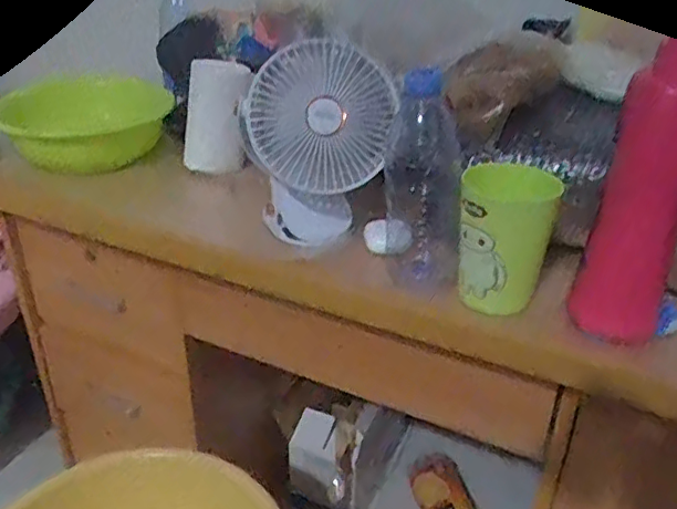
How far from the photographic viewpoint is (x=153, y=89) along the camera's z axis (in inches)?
35.47

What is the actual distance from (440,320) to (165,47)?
1.904 feet

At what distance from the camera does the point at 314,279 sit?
0.700m

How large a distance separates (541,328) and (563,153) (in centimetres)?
23.3

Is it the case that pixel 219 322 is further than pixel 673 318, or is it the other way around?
pixel 219 322

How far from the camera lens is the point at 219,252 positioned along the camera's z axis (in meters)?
0.748

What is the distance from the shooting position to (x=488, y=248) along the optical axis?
0.542 metres

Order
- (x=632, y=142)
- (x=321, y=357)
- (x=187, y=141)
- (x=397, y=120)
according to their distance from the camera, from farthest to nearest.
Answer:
(x=187, y=141), (x=321, y=357), (x=397, y=120), (x=632, y=142)

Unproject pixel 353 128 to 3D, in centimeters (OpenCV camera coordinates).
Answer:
(1.4, -12.0, 61.8)

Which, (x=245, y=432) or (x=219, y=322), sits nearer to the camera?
(x=219, y=322)

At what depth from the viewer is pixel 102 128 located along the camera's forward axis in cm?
87.1

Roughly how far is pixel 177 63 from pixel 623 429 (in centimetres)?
72.8

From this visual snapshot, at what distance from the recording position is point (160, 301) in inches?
32.99

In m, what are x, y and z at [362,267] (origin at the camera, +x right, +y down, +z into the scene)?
(0.024, 0.013, 0.664)

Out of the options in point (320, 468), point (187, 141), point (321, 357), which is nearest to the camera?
point (321, 357)

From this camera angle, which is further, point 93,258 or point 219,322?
point 93,258

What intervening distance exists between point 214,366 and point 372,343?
0.570 metres

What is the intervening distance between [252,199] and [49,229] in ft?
0.968

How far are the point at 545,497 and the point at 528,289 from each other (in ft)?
0.982

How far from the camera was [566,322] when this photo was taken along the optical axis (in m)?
0.549

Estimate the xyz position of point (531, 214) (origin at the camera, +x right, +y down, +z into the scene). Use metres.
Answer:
(0.156, -0.033, 0.523)

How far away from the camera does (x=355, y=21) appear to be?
2.621 ft

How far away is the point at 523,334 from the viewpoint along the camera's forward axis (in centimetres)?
55.6
